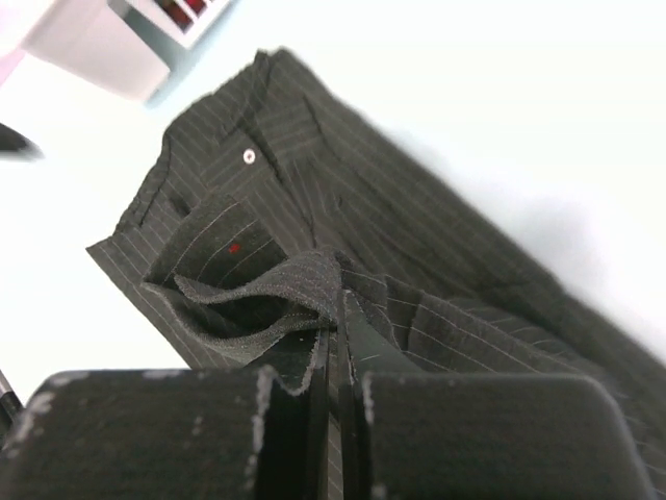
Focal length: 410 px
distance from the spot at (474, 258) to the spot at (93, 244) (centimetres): 37.8
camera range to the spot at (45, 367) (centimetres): 41.7
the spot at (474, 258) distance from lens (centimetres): 31.3
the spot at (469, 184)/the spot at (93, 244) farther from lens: spot at (93, 244)
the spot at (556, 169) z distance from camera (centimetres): 31.8
